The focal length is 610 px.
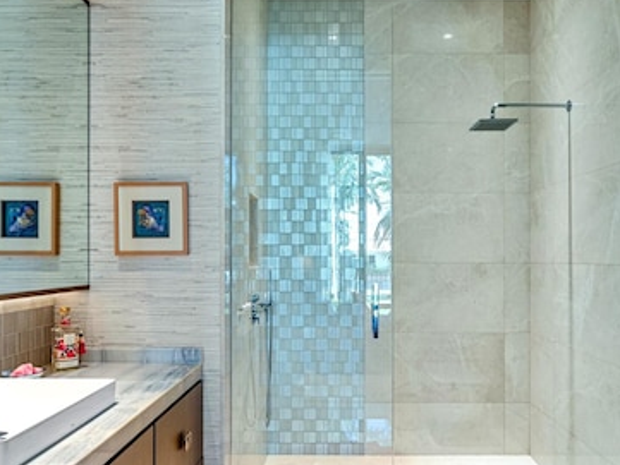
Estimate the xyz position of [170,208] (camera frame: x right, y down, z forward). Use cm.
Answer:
(-54, -9, 240)

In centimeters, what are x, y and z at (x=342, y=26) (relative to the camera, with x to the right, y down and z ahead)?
(14, -90, 272)

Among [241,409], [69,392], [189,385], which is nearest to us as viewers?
[69,392]

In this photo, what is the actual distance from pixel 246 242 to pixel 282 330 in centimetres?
42

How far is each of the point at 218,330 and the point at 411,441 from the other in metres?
1.02

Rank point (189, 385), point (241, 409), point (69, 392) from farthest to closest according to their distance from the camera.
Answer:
1. point (241, 409)
2. point (189, 385)
3. point (69, 392)

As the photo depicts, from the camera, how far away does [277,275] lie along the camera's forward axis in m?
2.68

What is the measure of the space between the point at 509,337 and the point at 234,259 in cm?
126

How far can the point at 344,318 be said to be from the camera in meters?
2.67

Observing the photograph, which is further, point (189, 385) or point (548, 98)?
point (548, 98)

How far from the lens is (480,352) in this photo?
2713 millimetres

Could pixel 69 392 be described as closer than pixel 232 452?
Yes

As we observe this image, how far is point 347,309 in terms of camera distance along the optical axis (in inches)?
105

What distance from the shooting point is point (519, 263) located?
271cm

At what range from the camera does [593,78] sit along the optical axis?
2.68 metres

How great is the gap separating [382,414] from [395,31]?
1.68 m

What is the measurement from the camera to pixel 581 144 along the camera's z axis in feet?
8.84

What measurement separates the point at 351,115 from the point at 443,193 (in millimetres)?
532

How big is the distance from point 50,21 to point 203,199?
2.72 ft

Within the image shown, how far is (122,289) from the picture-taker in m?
2.43

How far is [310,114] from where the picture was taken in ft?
8.85

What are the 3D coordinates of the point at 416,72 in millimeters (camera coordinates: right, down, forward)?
(466, -695, 2708)
